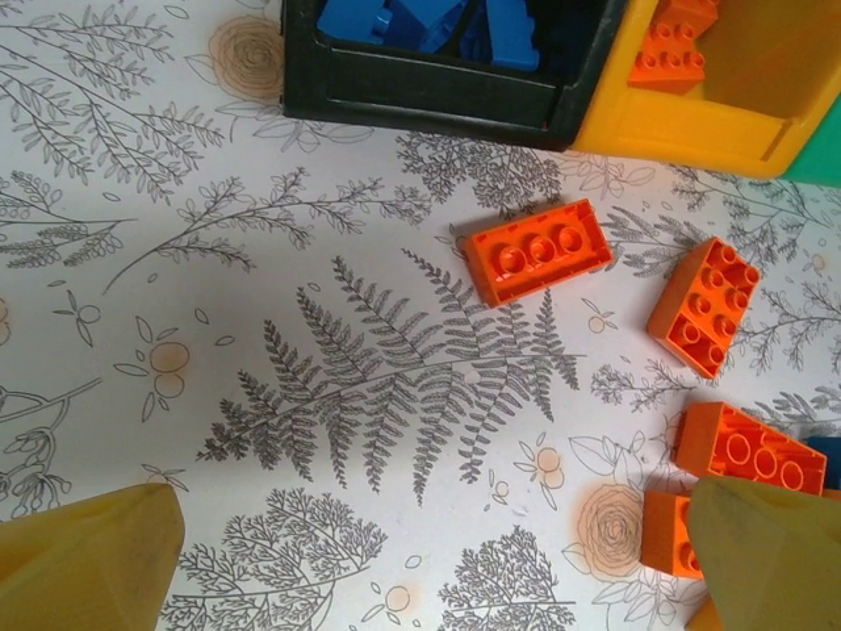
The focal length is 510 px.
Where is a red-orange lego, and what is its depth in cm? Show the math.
Pixel: (666, 548)
Endpoints: (671, 574), (676, 495)
Apparent size = sqrt((676 - 671)**2 + (574 - 495)**2) = 79 px
True size ~ 3.1 cm
Depth = focal length * true size / apparent size = 510 * 3.1 / 79 = 20.0 cm
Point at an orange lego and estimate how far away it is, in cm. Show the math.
Pixel: (527, 255)
Endpoints: (525, 218), (549, 284)
Apparent size = sqrt((549 - 525)**2 + (284 - 218)**2) = 70 px
True size ~ 3.1 cm
Depth = focal length * true size / apparent size = 510 * 3.1 / 70 = 22.6 cm
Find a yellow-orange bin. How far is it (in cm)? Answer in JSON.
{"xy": [766, 92], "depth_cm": 25.1}
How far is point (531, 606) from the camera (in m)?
0.20
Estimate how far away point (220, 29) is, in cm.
21.2
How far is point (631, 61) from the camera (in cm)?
19.8
